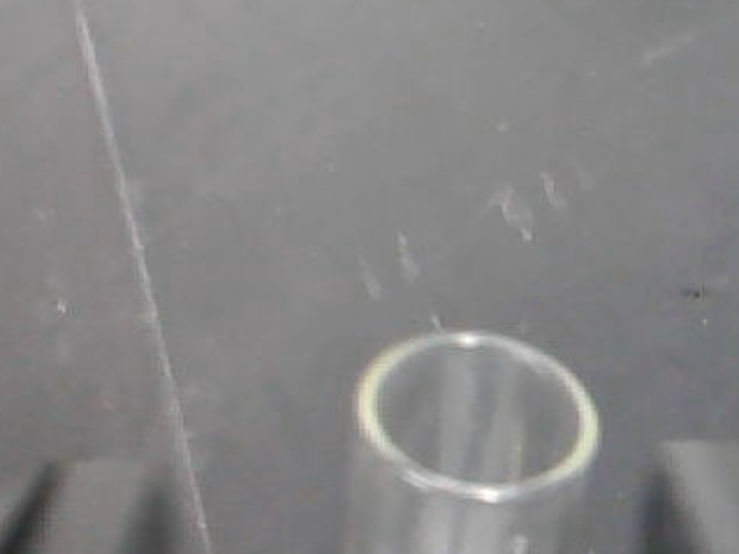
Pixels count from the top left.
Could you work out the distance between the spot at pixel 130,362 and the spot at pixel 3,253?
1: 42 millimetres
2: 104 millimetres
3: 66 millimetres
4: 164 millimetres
3: 66 millimetres
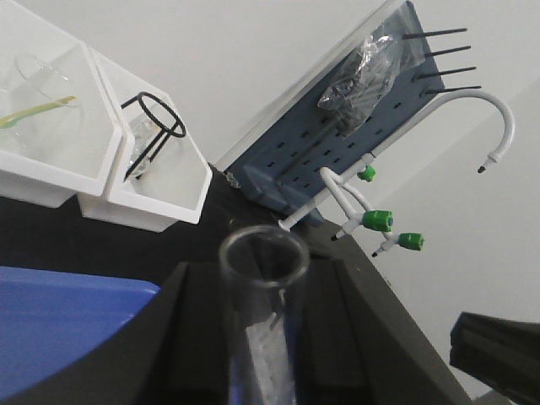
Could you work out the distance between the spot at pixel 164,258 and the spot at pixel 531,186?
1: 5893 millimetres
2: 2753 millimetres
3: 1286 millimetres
3: 1286 millimetres
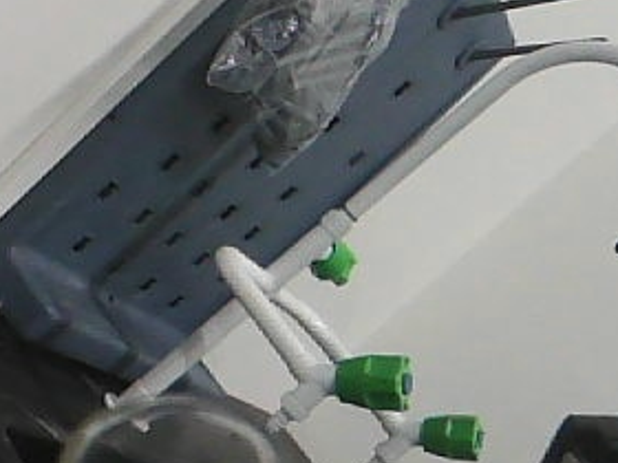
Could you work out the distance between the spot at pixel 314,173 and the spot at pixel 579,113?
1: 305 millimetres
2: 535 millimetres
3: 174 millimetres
2: 535 millimetres
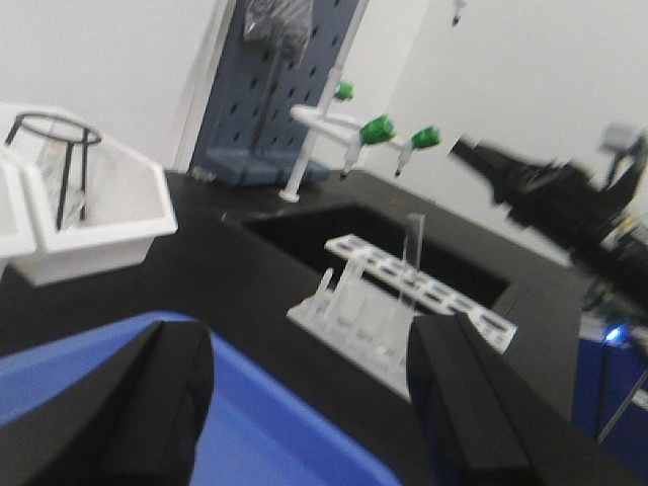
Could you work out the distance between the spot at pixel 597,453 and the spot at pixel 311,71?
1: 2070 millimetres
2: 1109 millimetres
2: 1109 millimetres
